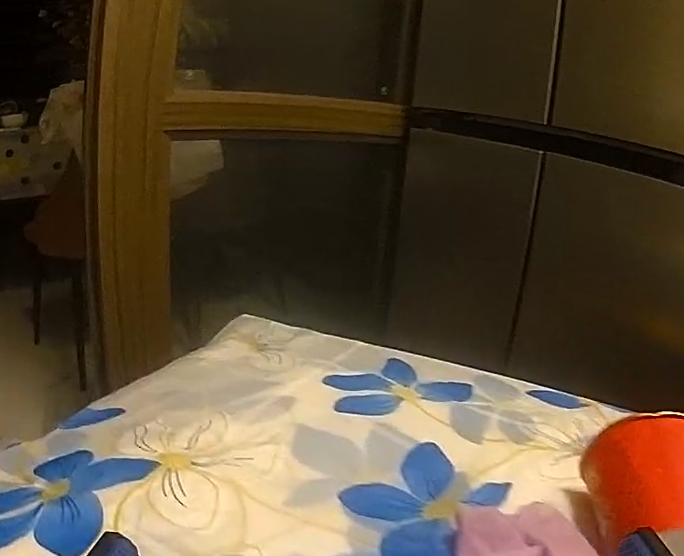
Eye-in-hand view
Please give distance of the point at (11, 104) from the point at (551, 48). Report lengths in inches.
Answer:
77.1
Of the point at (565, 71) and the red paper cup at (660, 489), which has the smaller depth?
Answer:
red paper cup at (660, 489)
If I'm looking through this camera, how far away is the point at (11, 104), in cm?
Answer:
191.9
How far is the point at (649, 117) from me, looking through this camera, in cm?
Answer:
72.1
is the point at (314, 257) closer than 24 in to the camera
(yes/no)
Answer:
No
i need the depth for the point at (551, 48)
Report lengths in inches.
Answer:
33.2
